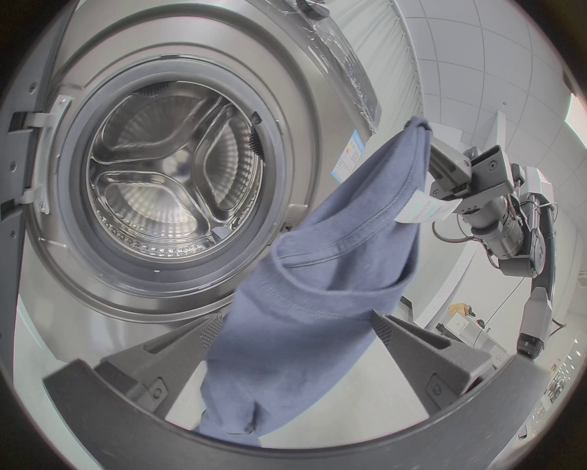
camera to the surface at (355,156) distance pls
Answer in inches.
Around 12.5 inches.
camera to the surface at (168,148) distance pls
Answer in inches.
Around 11.9 inches.
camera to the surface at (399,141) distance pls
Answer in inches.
Around 4.0 inches.
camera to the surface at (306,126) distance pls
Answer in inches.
Around 8.6 inches.
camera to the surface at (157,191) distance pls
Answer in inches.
Around 13.6 inches.
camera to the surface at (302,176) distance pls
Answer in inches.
Around 10.5 inches.
